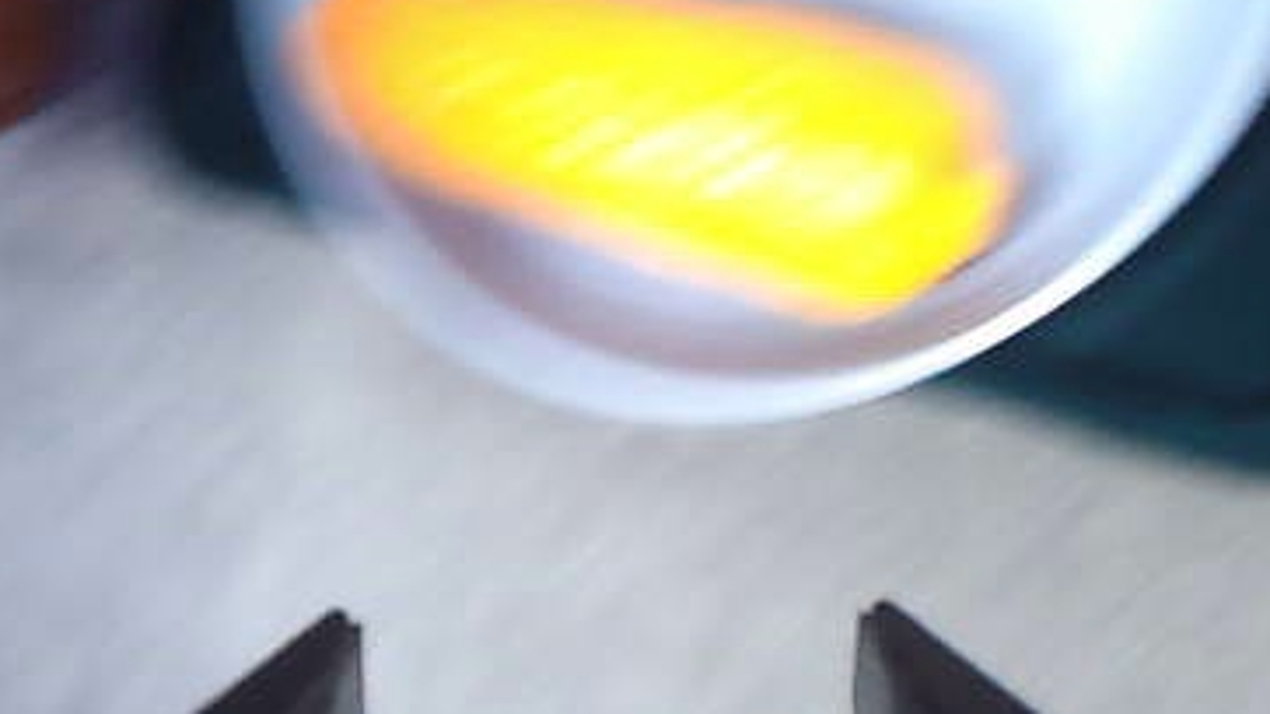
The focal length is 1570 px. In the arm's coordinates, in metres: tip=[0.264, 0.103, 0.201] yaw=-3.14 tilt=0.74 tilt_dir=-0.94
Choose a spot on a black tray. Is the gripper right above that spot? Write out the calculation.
Black tray: at (1257, 337)
Going straight down, the gripper lands at: (1072, 634)
Gap right in the picture ≈ 0.033 m
Gap up in the picture ≈ 0.049 m
Picture right, in the arm's axes = (cos(yaw), sin(yaw)) = (cos(-3.14), sin(-3.14)) = (-1.000, -0.002)
Picture up, in the arm's axes = (-sin(yaw), cos(yaw)) = (0.002, -1.000)
Move = gap right * picture right + gap up * picture up = 0.033 * (-1.000, -0.002) + 0.049 * (0.002, -1.000) = (-0.033, -0.049) m
Goal = tip + move = (0.264, 0.103) + (-0.033, -0.049) = (0.231, 0.054) m
Distance to move = sqrt((-0.033)^2 + (-0.049)^2) = 0.059 m
Lined up (within 0.02 m)? 0.059 >= 0.02, so no
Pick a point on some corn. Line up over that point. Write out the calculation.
Corn: at (792, 159)
Going straight down, the gripper lands at: (1072, 634)
Gap right in the picture ≈ -0.030 m
Gap up in the picture ≈ 0.074 m
Picture right, in the arm's axes = (cos(yaw), sin(yaw)) = (cos(-3.14), sin(-3.14)) = (-1.000, -0.002)
Picture up, in the arm's axes = (-sin(yaw), cos(yaw)) = (0.002, -1.000)
Move = gap right * picture right + gap up * picture up = -0.030 * (-1.000, -0.002) + 0.074 * (0.002, -1.000) = (0.030, -0.074) m
Goal = tip + move = (0.264, 0.103) + (0.030, -0.074) = (0.294, 0.029) m
Distance to move = sqrt(0.030^2 + (-0.074)^2) = 0.080 m
Lined up before the move (within 0.02 m)? 0.080 >= 0.02, so no
